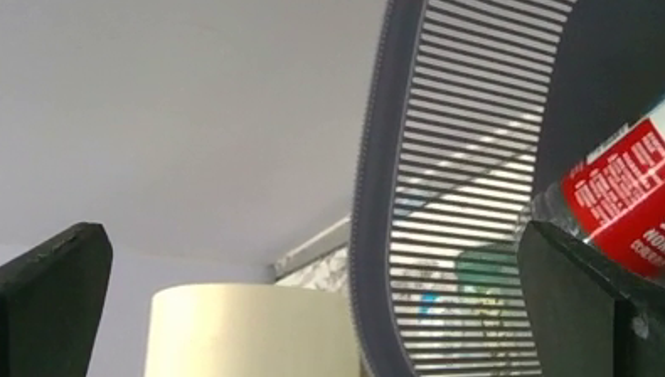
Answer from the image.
Check the photo: how much farther is pixel x=73, y=74 than pixel x=542, y=357? Tell me briefly.
About 45.1 cm further away.
Quick one: depth of pixel x=174, y=371? Tell me briefly.
Roughly 74.8 cm.
Range to pixel x=638, y=5? Tell me briefly.
I'd estimate 37.0 cm.
How far from the camera would you say pixel x=180, y=334 is? Tell me briefly.
Approximately 75.7 cm.
Tell me how far into the scene pixel x=140, y=148 sits, measured from the camera. Tell me briefly.
74.0 cm or so.
Tell me the distance between the camera and pixel x=524, y=53. Tell me briefly.
Roughly 37.0 cm.
Calculate the distance from pixel x=638, y=5 to pixel x=180, y=334. Tell me briefly.
About 55.4 cm, straight-line.
